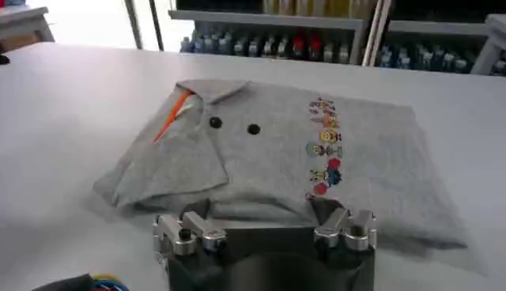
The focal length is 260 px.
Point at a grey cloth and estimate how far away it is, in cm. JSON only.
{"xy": [336, 148], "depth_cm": 26.0}
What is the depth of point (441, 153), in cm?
29.1
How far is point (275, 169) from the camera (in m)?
0.24
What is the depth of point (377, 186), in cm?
23.4
